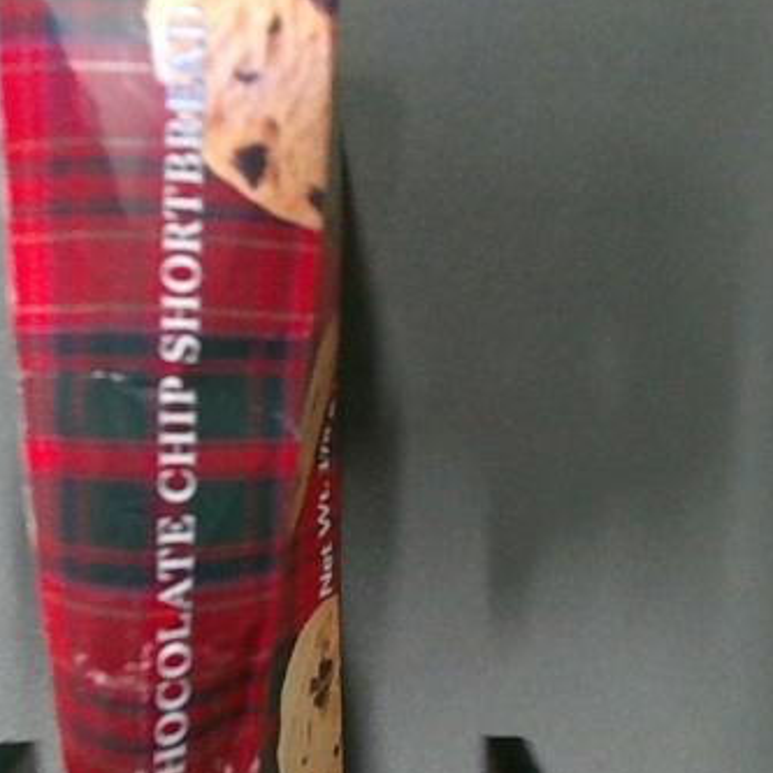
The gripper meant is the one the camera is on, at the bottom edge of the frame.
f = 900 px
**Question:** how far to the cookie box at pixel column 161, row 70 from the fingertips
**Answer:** 4.6 in

